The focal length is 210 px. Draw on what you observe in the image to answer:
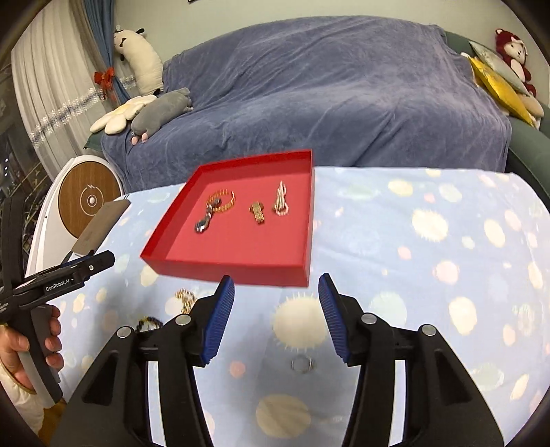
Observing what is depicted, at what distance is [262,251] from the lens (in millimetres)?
291

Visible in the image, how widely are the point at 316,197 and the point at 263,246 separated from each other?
12.1 cm

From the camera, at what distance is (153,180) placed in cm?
101.2

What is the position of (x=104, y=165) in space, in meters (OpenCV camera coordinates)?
(-1.000, -0.338, 0.909)

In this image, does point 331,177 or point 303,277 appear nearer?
point 303,277

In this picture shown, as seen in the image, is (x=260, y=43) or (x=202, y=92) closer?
(x=260, y=43)

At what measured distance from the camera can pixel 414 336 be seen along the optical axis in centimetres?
6.4

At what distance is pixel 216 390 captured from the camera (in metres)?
0.167

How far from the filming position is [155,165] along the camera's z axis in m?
0.958

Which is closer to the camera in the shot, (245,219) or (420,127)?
(245,219)

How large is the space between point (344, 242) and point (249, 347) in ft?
0.575

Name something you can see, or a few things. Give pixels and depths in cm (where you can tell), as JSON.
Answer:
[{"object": "gold bracelet", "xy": [223, 201]}, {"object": "brown notebook", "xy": [100, 224], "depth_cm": 44.1}, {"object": "gold chain", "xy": [185, 297]}, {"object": "red tray", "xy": [233, 266], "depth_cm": 22.4}, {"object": "pink pearl strand", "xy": [280, 201]}, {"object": "silver ring", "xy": [303, 363]}]

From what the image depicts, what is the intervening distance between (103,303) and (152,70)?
5.974ft

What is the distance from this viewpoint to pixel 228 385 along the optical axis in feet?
0.558

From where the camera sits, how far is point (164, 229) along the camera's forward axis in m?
0.322

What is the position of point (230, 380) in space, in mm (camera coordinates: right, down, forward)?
(-47, 166, 174)

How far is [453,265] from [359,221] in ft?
0.503

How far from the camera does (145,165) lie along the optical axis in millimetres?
969
